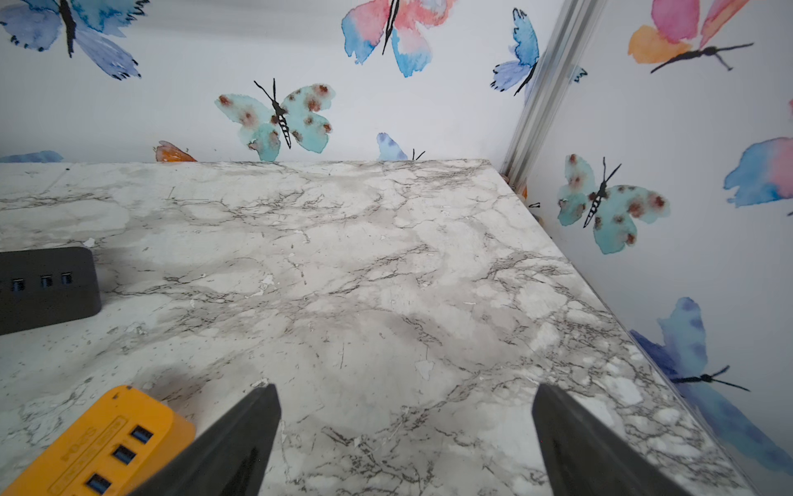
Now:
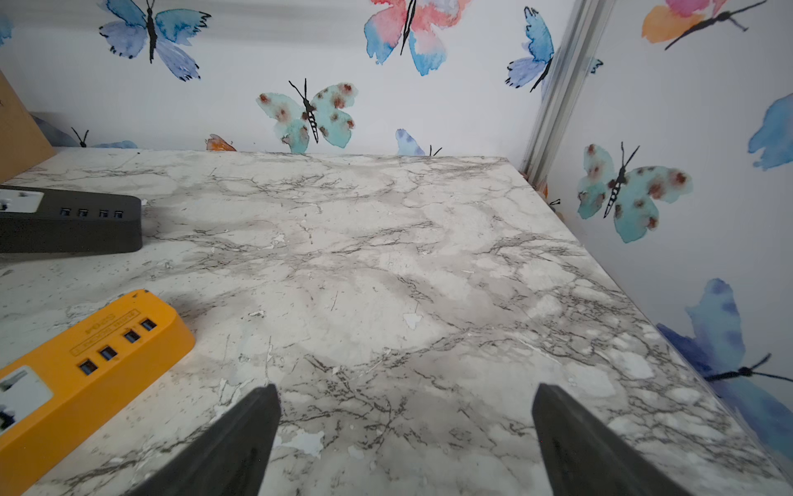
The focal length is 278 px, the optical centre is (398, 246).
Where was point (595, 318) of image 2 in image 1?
[589, 344]
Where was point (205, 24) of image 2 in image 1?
[141, 11]
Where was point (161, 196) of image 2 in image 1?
[112, 233]
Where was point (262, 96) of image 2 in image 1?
[221, 97]
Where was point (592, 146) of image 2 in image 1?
[574, 156]
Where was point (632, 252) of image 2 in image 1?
[610, 263]
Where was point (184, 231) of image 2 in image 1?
[151, 281]
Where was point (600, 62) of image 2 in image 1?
[584, 72]
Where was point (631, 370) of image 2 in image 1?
[624, 397]
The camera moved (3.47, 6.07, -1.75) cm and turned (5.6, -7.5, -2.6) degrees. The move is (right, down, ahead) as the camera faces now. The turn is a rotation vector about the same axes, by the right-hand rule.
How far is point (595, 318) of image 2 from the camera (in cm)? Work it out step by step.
In image 1: (589, 344)
Lens distortion: small
With the camera's turn undone = (589, 344) rotated by (-5.6, 7.5, 2.6) degrees = (653, 400)
Disparity in y = 400 - 318 = 82 px
Pixels from centre = 400 - 246 = 154 px
Depth = (focal length * move down - pixels from centre * move ahead) / disparity = (278 * 6.07 - 154 * (-1.75)) / 82 = (1687.46 - (-269.5)) / 82 = 1956.96 / 82 = 23.9 cm
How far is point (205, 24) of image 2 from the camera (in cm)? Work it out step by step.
In image 1: (141, 11)
Lens distortion: small, but non-square pixels can throw off triangulation
Depth by eye ~ 35.8 cm
